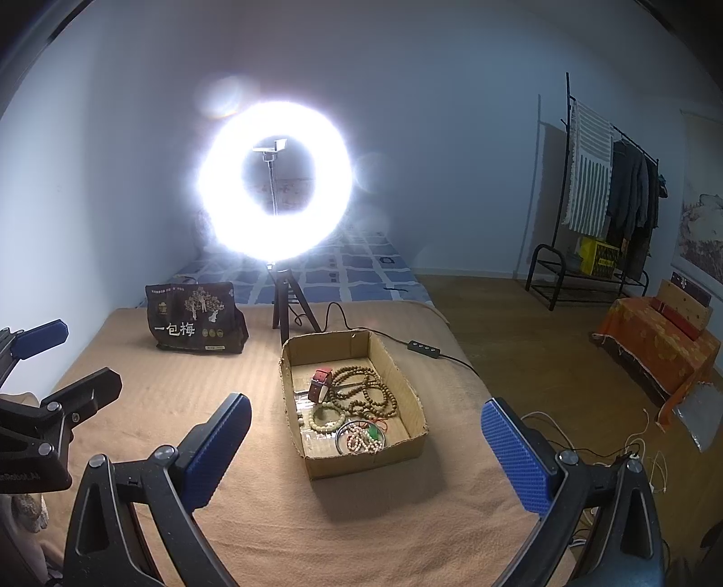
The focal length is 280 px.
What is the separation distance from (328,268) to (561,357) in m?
1.187

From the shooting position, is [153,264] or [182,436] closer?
[182,436]

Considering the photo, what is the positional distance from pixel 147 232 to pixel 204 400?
78.4 centimetres

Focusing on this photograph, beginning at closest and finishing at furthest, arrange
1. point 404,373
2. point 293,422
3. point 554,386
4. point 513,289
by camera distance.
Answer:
point 293,422
point 404,373
point 554,386
point 513,289

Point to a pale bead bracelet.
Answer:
(327, 418)

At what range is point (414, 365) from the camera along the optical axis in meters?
0.542

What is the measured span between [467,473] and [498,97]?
7.130 ft

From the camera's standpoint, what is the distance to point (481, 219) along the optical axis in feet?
5.876

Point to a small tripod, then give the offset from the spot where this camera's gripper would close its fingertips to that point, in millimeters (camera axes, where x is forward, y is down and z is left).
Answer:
(283, 302), offset (402, -59, 158)

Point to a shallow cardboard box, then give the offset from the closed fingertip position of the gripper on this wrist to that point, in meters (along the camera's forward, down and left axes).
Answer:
[409,407], offset (0.263, 0.101, -0.066)

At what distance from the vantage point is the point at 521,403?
0.887m

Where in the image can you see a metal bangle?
(344,431)

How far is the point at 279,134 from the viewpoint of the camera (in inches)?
14.85

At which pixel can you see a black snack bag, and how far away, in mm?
[197, 324], 516 mm

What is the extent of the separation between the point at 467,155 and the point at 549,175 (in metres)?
0.775

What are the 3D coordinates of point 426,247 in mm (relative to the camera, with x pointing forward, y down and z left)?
(1860, -465, -434)

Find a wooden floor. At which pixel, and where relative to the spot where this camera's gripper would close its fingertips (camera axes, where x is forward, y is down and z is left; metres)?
[519, 324], offset (1.260, 0.023, -0.876)

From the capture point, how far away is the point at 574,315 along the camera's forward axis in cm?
150.9

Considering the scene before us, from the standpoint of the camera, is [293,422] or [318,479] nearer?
[318,479]

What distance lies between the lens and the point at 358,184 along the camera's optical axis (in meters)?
1.605

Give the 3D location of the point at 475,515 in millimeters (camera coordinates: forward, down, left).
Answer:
(266, 257, -143)

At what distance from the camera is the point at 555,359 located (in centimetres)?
111.0

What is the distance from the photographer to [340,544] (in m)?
0.237
